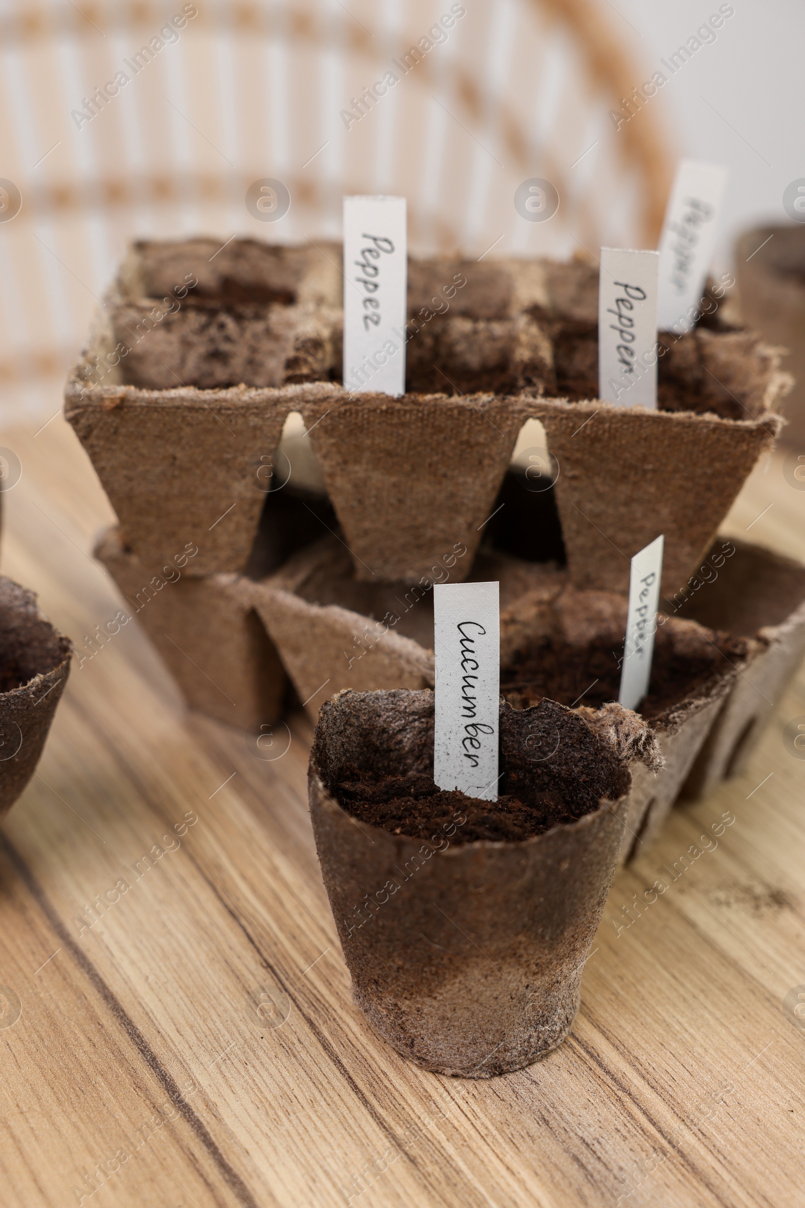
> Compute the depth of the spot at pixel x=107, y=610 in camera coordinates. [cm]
about 44.1 cm
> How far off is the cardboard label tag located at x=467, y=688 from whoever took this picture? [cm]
about 31.1 cm
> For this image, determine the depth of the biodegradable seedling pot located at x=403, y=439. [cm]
about 34.8 cm
